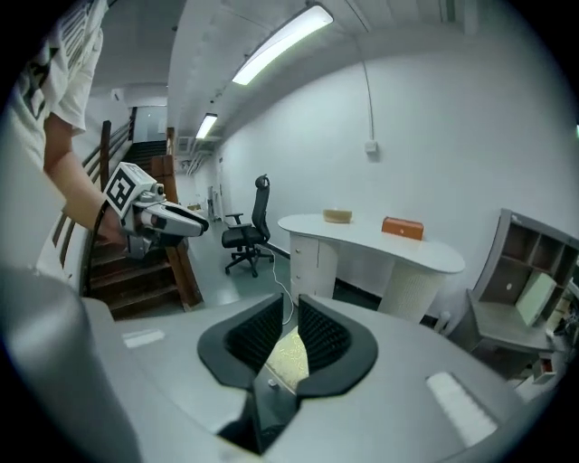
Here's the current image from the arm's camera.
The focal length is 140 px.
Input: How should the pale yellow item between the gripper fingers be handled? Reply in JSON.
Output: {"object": "pale yellow item", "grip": "gentle, even pressure from both sides", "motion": "lift slowly and keep it level"}
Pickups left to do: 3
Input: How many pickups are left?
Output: 3 pickups
Input: The point at x=289, y=354 to point x=339, y=138, how far? No need to be exact. Write numbers in words.
Output: One hundred forty-nine centimetres
Input: depth from camera for the point at x=289, y=354
No need to be exact. Write numbers in words.
Output: Forty-two centimetres
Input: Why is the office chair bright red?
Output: It isn't; the chair is black.
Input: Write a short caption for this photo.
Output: A gripper's black fingers hover over a light tabletop in a white-walled room with a desk, an office chair and a staircase.
